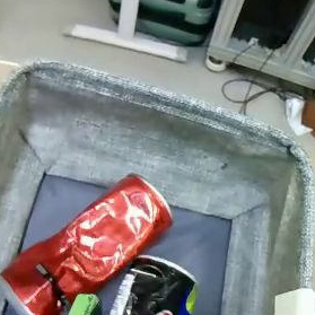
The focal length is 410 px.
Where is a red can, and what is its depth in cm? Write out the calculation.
Pixel: (88, 248)
Edges: (17, 307), (155, 189)
Span in the image = sqrt((155 - 17)^2 + (307 - 189)^2) = 182 px
Real span ≈ 12.4 cm
Distance from the camera = focal length * real span / span in the image = 410 * 12.4 / 182 = 27.9 cm
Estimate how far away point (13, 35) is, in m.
1.36
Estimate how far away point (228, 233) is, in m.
0.34
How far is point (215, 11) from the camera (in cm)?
140.2
